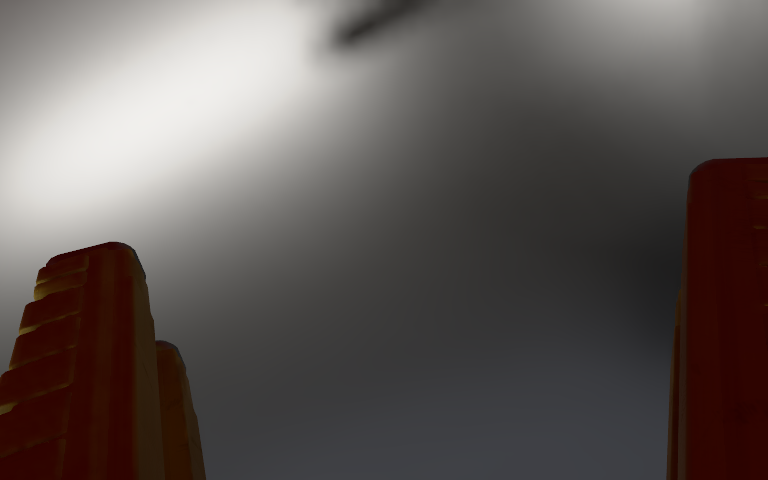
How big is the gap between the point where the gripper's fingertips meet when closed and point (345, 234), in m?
0.21

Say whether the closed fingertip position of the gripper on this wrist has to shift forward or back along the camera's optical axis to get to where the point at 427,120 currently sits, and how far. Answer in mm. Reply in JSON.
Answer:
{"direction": "forward", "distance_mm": 168}

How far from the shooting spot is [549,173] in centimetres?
32.8

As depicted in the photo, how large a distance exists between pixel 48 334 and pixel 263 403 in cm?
32.7

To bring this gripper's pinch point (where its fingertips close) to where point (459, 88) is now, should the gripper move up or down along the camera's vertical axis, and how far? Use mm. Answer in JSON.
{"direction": "up", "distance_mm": 86}

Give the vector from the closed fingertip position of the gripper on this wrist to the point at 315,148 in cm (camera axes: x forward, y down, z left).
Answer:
(17.7, -5.8, 4.3)

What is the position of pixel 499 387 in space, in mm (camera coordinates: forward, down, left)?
(408, 99, -78)

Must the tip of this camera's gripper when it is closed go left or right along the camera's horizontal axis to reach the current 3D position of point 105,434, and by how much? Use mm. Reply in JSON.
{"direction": "left", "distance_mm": 47}

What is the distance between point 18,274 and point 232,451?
7.52 inches

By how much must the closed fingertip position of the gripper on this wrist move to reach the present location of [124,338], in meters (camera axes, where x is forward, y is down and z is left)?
(-0.039, 0.008, 0.052)

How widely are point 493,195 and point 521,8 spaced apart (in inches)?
3.87

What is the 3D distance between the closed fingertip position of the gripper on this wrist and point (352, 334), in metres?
0.25

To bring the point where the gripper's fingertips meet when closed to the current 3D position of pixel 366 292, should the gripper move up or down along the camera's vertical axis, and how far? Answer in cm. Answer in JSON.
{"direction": "down", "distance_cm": 2.3}

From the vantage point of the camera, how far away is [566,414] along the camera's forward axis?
0.42 m

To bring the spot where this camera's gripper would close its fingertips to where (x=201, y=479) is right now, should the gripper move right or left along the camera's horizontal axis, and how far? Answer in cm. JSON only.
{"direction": "left", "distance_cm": 4.4}

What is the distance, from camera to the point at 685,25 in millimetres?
287

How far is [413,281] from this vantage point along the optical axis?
1.200 feet

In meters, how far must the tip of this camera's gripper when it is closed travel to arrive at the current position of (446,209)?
0.20

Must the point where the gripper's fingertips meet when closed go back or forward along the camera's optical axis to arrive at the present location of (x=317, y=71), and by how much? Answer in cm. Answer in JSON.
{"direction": "forward", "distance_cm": 15.6}

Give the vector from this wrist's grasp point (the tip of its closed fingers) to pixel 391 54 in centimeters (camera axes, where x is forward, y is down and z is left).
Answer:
(15.1, -10.1, 0.3)
